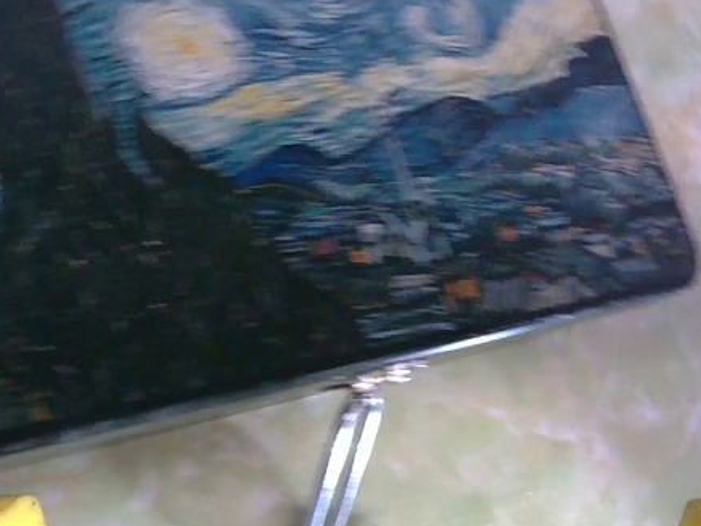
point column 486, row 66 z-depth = 200 millimetres
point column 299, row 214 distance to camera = 159 millimetres
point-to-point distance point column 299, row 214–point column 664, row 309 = 235 millimetres
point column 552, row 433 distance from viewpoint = 267 millimetres
